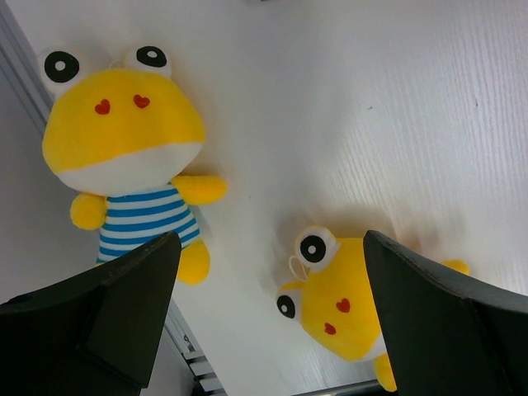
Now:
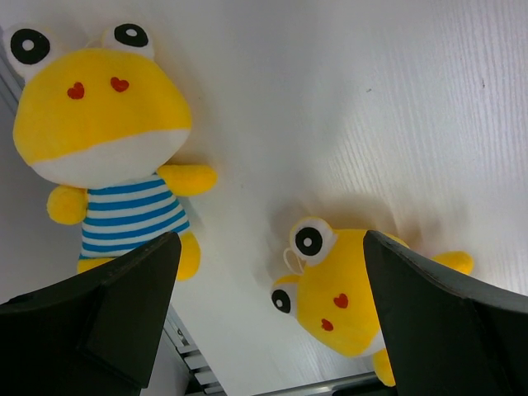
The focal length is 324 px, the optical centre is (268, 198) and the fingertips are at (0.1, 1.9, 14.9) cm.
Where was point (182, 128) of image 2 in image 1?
[196, 141]
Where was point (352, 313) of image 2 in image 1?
[354, 317]
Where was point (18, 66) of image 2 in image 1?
[50, 84]
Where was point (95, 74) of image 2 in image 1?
[119, 92]
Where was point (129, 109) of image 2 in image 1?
[149, 123]
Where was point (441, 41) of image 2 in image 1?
[437, 63]
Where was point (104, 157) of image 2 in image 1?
[125, 167]
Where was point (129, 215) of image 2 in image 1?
[144, 222]
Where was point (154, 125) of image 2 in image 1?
[171, 138]
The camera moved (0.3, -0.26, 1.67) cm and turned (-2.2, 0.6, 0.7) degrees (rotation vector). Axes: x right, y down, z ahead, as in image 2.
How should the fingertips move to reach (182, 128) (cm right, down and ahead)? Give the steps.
Same point in image 1: (196, 141)
Lens distortion: small
Without the rotation = (196, 141) rotated by (2.2, -0.6, -0.7) degrees = (191, 129)
Shift in x = 191 - 182 = 9 px, too small to triangulate
Estimated depth ≈ 24.8 cm
Right of the camera = (x - centre x) × depth / focal length = (182 - 268) × 24.8 / 324 = -6.6 cm
Down from the camera = (y - centre y) × depth / focal length = (128 - 198) × 24.8 / 324 = -5.4 cm
Offset = (right, down, depth) - fingertips = (-6.6, -5.4, 24.8) - (0.1, 1.9, 14.9) = (-6.7, -7.3, 9.9) cm
Would closing now pinch that exact spot? no
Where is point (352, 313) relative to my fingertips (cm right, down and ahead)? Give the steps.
Same point in image 1: (354, 317)
Lens distortion: small
Without the rotation = (354, 317) rotated by (2.2, -0.6, -0.7) degrees = (351, 302)
Shift in y = 302 - 313 = -11 px
Pixels from centre = 302 - 198 = 104 px
Depth = (focal length × move down - pixels from centre × move ahead) / shift = (324 × (-0.26) - 104 × 1.67) / (-11) = (-84.24 - 173.68) / (-11) = -257.92 / (-11) = 23.4 cm
Right of the camera = (x - centre x) × depth / focal length = (352 - 268) × 23.4 / 324 = 6.1 cm
Down from the camera = (y - centre y) × depth / focal length = (313 - 198) × 23.4 / 324 = 8.3 cm
Offset = (right, down, depth) - fingertips = (6.1, 8.3, 23.4) - (0.1, 1.9, 14.9) = (6.0, 6.4, 8.5) cm
Would closing now pinch that exact spot? no
